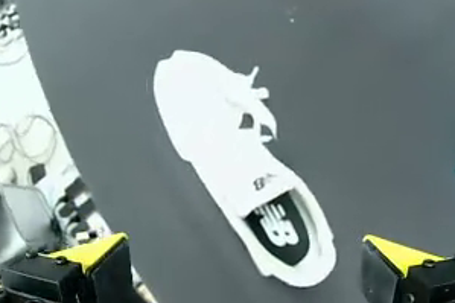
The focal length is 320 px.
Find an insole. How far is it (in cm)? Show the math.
Location: (277, 224)
Endpoints: (262, 245), (303, 222)
Apparent size = √((303 - 262)² + (245 - 222)²) = 47 px
Physical size ≈ 4.9 cm
Distance = focal length · physical size / apparent size = 320 · 4.9 / 47 = 33.4 cm
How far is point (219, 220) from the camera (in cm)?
36.7
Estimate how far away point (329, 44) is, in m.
0.406
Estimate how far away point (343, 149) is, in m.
0.378
